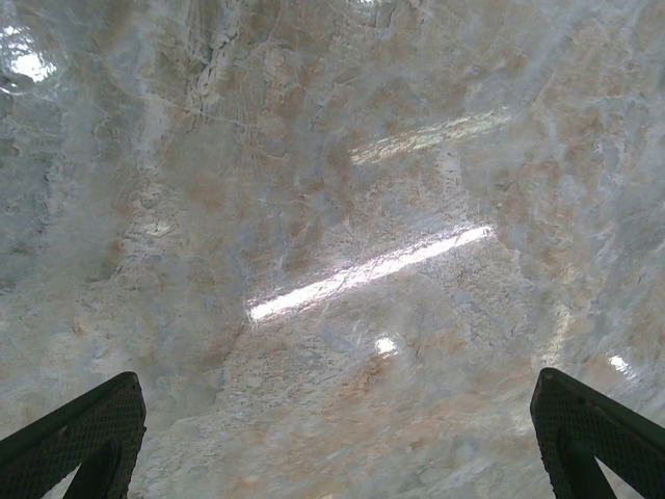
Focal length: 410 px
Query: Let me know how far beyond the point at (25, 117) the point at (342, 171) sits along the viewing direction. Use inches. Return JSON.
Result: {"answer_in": 1.1}
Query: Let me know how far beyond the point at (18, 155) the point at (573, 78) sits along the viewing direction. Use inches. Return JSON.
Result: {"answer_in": 1.2}
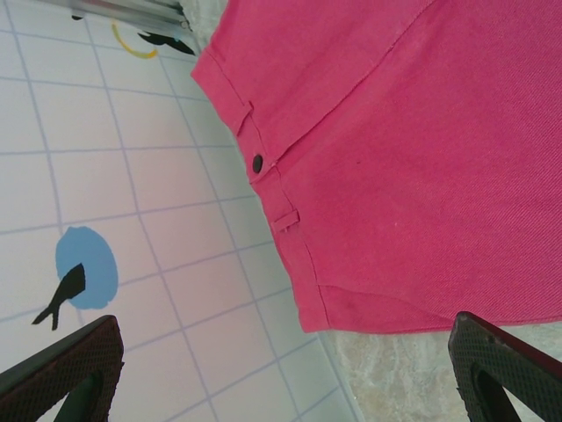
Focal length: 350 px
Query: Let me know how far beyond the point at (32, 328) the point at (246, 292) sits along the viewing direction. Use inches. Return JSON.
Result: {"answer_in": 5.1}
